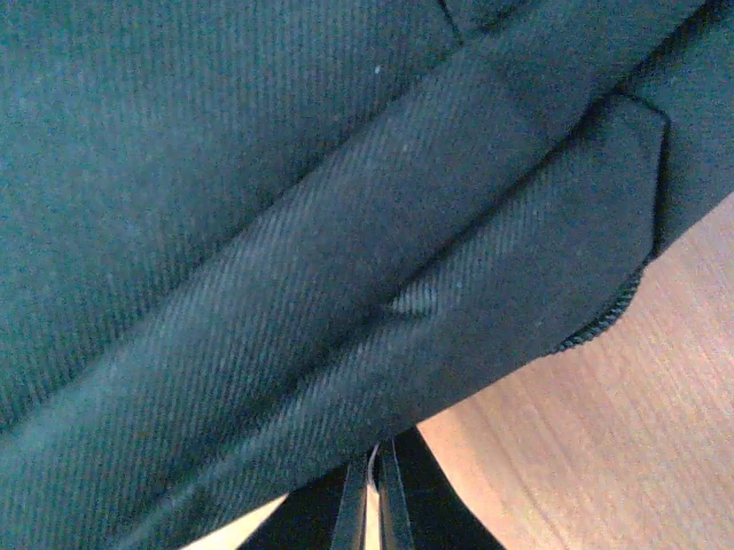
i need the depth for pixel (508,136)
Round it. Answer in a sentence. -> Pixel (508,136) sits about 7 centimetres away.
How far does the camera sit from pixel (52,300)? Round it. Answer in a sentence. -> I'd say 6 centimetres.
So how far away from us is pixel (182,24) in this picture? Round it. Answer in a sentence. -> The camera is 6 centimetres from pixel (182,24).
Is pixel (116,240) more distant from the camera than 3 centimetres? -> Yes.
